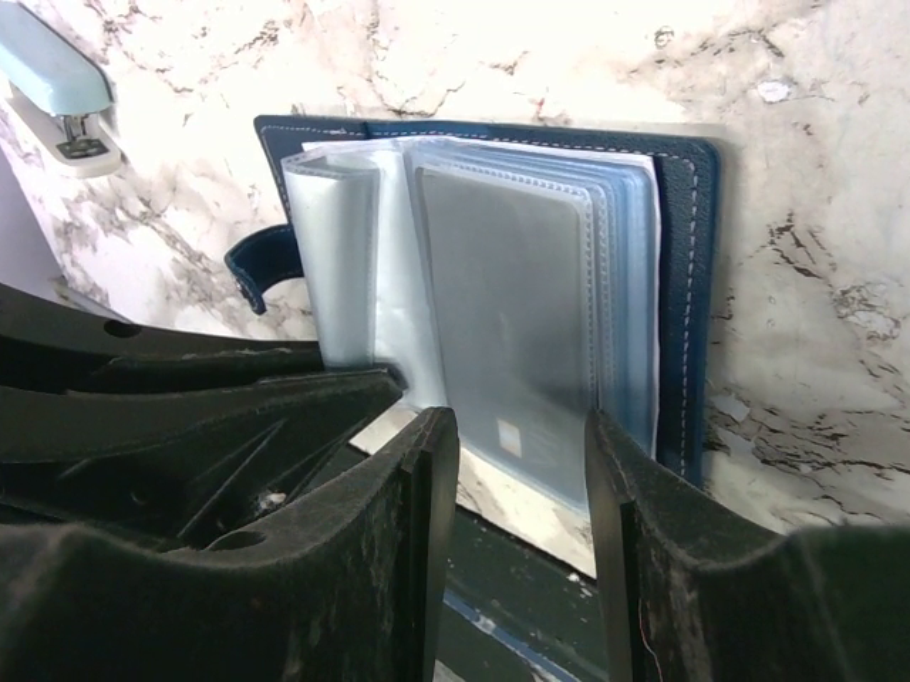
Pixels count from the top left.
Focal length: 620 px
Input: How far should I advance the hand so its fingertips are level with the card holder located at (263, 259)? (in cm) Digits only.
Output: 7.3
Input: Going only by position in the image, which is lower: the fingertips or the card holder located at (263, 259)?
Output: the fingertips
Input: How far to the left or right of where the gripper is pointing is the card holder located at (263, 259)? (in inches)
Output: left by 3.4
